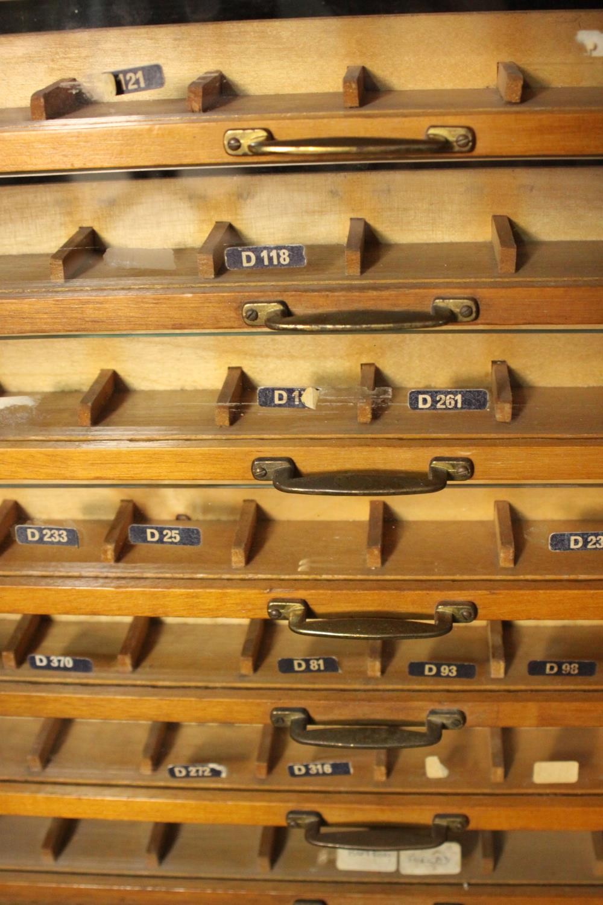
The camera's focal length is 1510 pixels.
Guess how far the brass drawer handle at (351, 144) is from the lens.
approx. 0.641 m
Let me know the depth of the wooden divider peg at (76, 254).
approx. 0.700 m
What distance is the spot at (433, 58) from the camera at?
approx. 0.663 m
So how far is the brass drawer handle at (351, 144) from the spot at (422, 216)?
approx. 0.071 m
What's the z-distance of the spot at (297, 9) from the camera?
approx. 0.658 m
